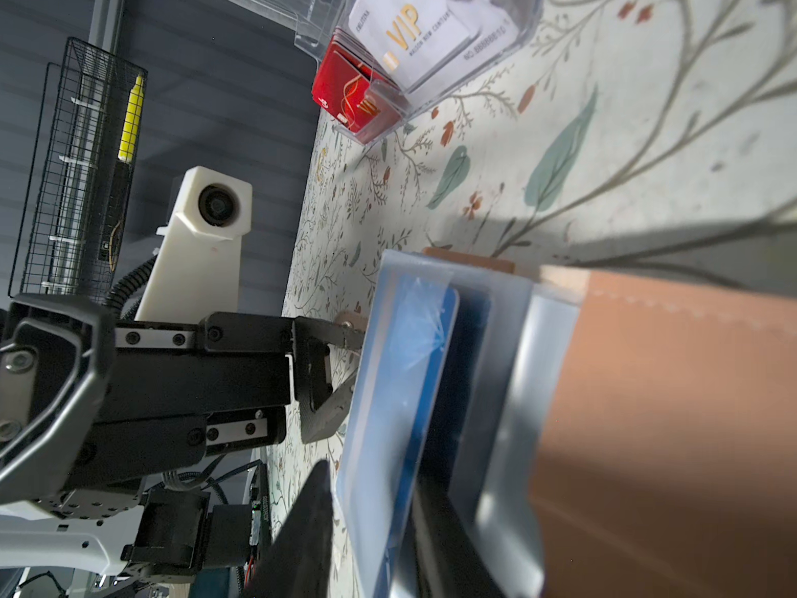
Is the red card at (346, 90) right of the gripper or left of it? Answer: left
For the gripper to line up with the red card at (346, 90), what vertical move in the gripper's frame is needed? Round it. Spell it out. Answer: nine centimetres up
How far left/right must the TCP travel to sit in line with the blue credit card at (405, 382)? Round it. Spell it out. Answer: one centimetre right
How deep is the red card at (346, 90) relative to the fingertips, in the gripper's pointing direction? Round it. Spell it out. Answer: twenty centimetres
